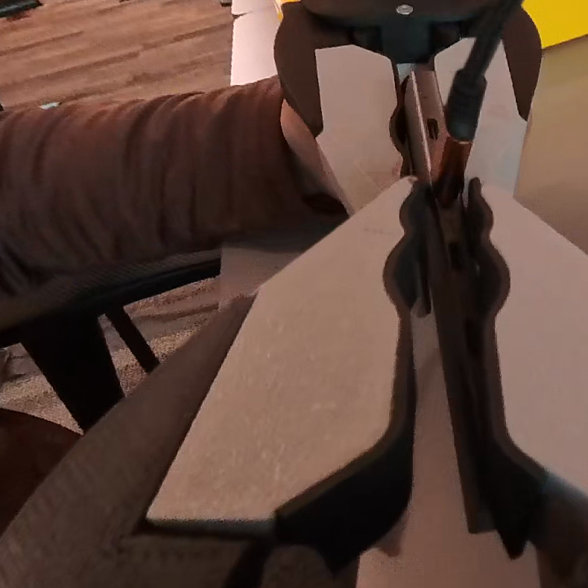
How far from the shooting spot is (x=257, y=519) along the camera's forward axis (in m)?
0.069

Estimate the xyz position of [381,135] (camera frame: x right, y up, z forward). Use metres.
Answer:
(0.027, 0.047, 0.173)

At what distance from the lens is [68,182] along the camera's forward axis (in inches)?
14.50

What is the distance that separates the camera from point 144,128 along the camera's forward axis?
354 millimetres

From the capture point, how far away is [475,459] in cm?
11.1

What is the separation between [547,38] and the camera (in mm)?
411

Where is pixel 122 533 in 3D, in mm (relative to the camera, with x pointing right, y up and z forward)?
(-16, -24, 72)

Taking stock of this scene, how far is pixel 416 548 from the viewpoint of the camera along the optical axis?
190 millimetres

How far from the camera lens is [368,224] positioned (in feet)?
0.370

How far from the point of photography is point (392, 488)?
7.3 centimetres

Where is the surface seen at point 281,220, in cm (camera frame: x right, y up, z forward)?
(-0.2, 4.3, 34.6)

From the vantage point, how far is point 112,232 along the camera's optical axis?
1.242 feet
